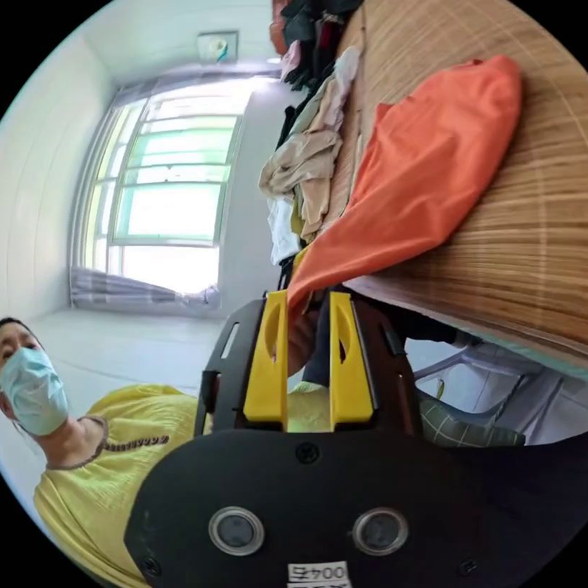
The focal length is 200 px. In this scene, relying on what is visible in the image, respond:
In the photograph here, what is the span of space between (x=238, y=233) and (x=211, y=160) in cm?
87.3

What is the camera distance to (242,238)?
180.3 cm

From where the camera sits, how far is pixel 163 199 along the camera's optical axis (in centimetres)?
167.9

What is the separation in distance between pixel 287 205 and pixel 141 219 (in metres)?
1.878

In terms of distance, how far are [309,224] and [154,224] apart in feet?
6.169

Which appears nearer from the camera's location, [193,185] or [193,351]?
[193,351]

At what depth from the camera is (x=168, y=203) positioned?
1.696 metres

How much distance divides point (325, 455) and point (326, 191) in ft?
2.208

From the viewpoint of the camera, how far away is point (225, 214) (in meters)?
1.742

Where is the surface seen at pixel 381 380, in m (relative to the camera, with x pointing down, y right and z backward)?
(0.032, 0.032, -0.065)

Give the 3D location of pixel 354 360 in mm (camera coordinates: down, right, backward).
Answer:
(26, 24, -74)

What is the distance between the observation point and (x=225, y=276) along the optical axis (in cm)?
183.7

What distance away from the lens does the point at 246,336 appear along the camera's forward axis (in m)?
0.087

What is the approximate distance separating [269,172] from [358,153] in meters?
0.377

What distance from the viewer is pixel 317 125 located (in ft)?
1.602

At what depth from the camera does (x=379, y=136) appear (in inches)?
10.46

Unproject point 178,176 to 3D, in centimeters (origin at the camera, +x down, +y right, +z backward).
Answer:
(-119.8, -121.0, -167.1)

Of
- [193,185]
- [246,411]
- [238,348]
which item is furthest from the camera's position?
[193,185]

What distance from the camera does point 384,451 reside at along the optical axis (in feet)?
0.131

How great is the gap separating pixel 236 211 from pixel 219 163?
57.7 centimetres

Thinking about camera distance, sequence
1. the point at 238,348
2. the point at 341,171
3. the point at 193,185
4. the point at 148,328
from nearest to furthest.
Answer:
1. the point at 238,348
2. the point at 341,171
3. the point at 148,328
4. the point at 193,185

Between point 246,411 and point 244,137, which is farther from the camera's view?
point 244,137

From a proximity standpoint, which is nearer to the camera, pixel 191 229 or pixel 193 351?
pixel 193 351
